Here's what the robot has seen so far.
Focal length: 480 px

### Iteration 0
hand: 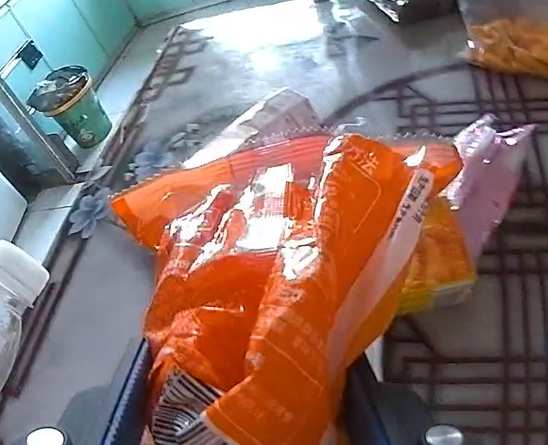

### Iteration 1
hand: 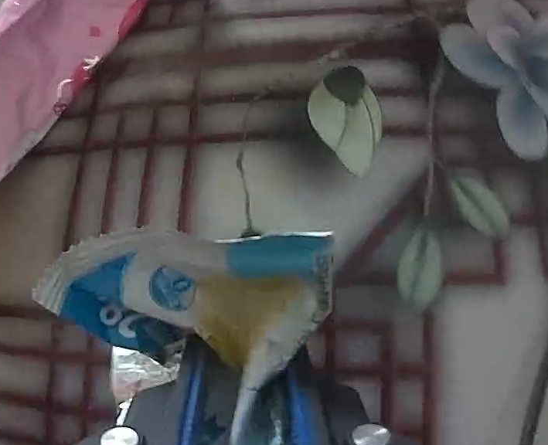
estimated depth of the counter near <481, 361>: 0.13 m
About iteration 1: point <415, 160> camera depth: 0.15 m
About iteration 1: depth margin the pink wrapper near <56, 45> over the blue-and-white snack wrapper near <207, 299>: 0.06 m
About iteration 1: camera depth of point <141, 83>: 0.18 m
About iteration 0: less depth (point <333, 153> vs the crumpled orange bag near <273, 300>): the crumpled orange bag near <273, 300>
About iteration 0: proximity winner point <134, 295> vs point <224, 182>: point <224, 182>
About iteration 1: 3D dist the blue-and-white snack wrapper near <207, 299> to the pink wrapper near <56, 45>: 0.13 m
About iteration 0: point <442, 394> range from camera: 0.26 m
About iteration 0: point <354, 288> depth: 0.10 m
